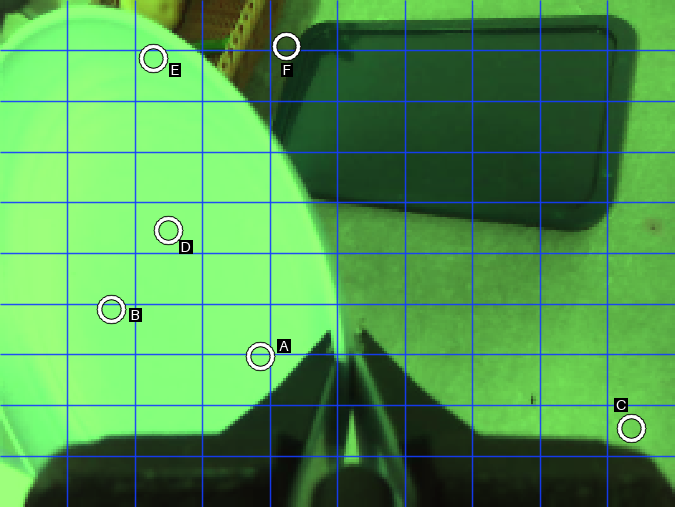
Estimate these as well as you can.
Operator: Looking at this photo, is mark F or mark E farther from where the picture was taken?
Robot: Mark F
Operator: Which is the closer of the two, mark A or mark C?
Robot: Mark A
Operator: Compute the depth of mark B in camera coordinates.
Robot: 19.4 cm
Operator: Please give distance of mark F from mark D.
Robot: 33.7 cm
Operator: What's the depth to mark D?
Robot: 17.1 cm
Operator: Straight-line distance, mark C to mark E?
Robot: 30.6 cm
